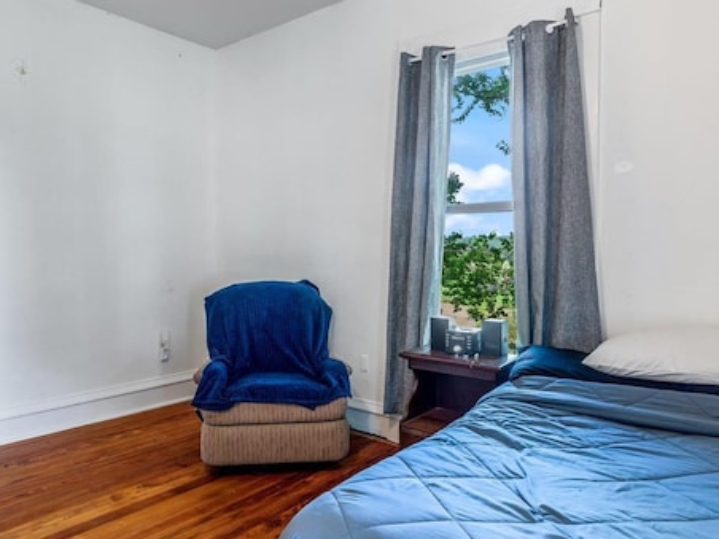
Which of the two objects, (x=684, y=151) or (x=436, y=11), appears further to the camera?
(x=436, y=11)

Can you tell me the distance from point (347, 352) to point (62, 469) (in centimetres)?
172

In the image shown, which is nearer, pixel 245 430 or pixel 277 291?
pixel 245 430

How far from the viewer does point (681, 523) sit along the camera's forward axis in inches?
41.0

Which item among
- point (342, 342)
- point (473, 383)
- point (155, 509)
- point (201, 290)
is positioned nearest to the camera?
point (155, 509)

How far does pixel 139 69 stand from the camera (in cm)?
362

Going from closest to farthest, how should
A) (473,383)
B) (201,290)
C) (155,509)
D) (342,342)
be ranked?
(155,509), (473,383), (342,342), (201,290)

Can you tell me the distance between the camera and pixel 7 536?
6.49 feet

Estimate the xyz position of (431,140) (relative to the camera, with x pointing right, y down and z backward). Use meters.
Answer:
(0.38, -0.70, -2.90)

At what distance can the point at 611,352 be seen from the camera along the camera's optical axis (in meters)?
2.08

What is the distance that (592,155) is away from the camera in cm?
247

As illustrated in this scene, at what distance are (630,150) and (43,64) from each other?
3.28m

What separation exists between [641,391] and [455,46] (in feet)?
6.57

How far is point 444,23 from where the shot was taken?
9.76 ft

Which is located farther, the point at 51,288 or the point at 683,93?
the point at 51,288

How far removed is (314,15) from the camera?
11.5 feet

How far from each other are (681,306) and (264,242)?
255 cm

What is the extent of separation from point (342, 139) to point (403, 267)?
0.97 meters

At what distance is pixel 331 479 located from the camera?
2.62 meters

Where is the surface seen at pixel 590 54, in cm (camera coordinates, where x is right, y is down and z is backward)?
(105, -98, -249)

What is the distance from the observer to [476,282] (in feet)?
9.97

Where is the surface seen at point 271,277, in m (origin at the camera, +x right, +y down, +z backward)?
(-0.65, 0.06, -3.79)

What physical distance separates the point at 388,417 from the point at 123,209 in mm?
2245
